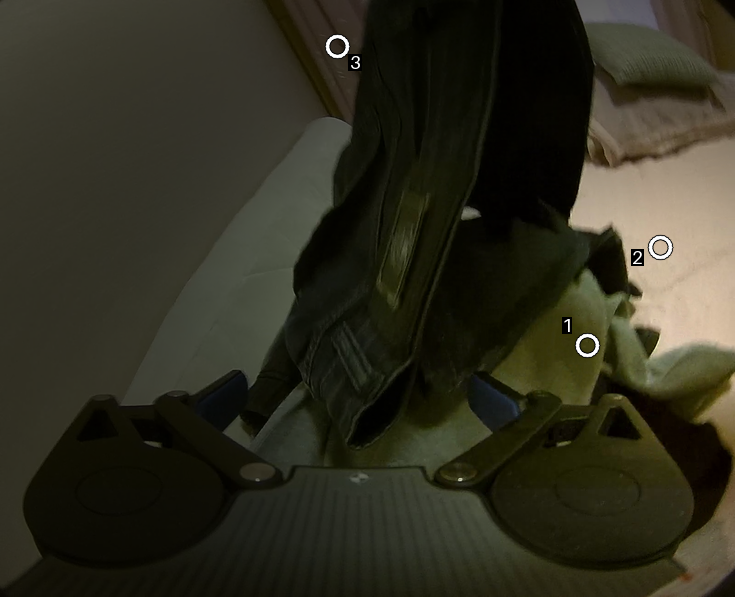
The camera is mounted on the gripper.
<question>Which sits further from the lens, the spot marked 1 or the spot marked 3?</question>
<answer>The spot marked 3 lies farther out.</answer>
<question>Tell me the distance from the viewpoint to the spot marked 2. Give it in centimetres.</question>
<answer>Approximately 41.7 cm.</answer>
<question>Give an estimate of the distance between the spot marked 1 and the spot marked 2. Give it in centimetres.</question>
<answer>Looks like 40.5 cm.</answer>
